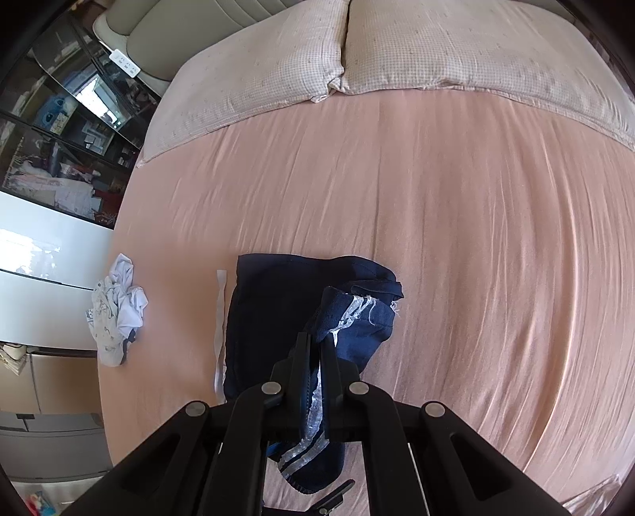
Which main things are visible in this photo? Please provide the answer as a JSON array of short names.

["bed", "pink bedsheet", "pillows", "headboard", "dark blue garment", "crumpled white fabric", "cabinet with glass front", "black gripper"]

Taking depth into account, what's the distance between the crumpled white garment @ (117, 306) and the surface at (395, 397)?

584 mm

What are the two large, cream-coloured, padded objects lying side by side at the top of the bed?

Two pillows

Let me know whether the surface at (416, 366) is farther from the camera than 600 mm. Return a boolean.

False

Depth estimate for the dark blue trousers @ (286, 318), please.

292 mm

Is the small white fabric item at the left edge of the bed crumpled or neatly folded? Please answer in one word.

Crumpled

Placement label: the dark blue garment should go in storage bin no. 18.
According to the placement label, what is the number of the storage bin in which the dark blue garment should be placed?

The dark blue garment should be placed in storage bin no. 18.

